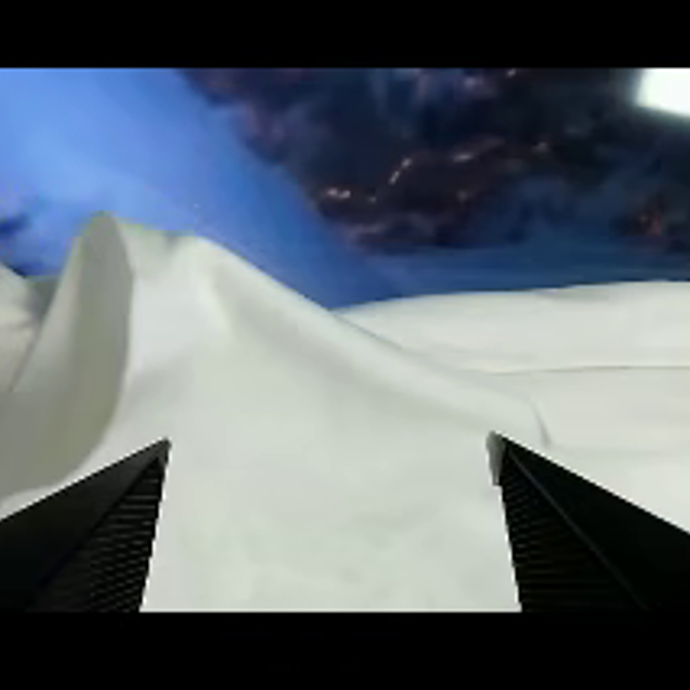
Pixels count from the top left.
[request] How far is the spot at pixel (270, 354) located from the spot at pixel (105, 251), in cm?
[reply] Approximately 7.3 centimetres.
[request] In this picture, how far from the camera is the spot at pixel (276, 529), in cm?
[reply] Approximately 32.3 centimetres.
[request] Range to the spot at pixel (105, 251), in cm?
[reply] Approximately 26.6 centimetres.
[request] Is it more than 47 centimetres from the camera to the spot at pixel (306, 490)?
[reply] Nope.
